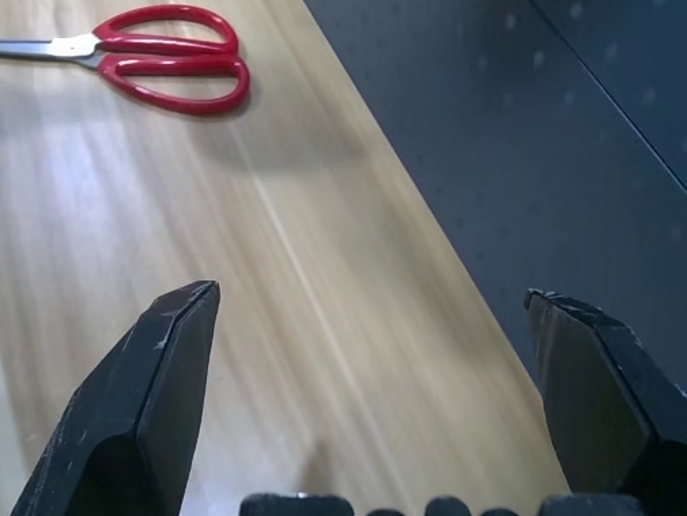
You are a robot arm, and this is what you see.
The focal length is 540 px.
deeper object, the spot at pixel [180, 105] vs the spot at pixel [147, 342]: spot at pixel [180, 105]
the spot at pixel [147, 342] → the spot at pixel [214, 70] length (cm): 27.7
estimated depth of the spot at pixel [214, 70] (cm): 33.3
